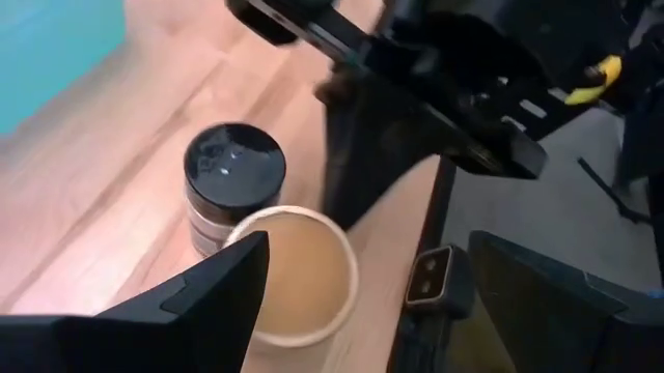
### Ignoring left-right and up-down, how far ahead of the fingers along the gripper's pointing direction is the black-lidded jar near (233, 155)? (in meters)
0.049 m along the approach axis.

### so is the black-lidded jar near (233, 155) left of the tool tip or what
yep

